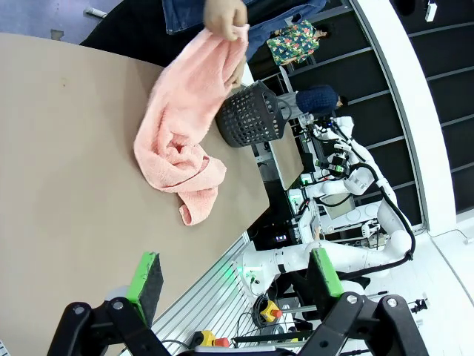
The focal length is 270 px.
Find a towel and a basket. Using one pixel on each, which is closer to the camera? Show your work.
Towel: pixel (189, 92), depth ~ 64.4 cm
Basket: pixel (249, 119), depth ~ 92.3 cm
Depths: 64.4 < 92.3
Answer: towel
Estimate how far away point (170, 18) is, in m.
0.56
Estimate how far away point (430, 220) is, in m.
3.65
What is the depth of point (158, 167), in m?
0.58
